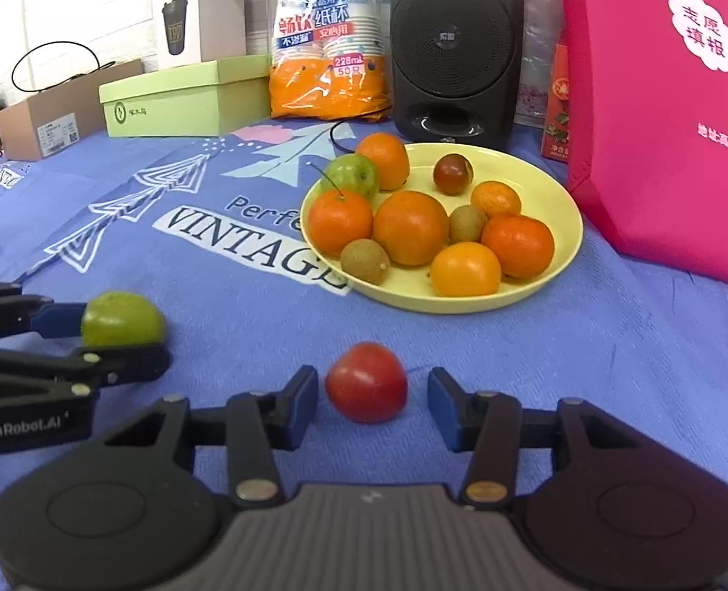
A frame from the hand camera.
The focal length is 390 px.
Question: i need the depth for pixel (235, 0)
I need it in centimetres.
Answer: 42.1

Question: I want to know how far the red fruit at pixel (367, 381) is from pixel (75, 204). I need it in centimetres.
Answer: 36.8

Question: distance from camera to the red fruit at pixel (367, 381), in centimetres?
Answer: 14.3

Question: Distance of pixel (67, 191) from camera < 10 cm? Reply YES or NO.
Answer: NO

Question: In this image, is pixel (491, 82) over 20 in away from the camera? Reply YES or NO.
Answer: NO

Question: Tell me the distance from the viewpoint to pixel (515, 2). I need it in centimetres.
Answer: 25.1

